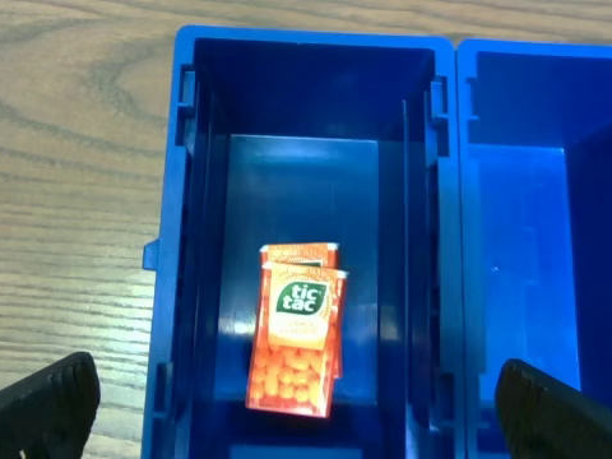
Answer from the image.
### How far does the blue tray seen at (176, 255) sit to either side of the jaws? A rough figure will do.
4 cm left

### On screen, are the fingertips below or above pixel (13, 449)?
above

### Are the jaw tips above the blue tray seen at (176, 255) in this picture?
no

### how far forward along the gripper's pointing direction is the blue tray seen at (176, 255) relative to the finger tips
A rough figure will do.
4 cm

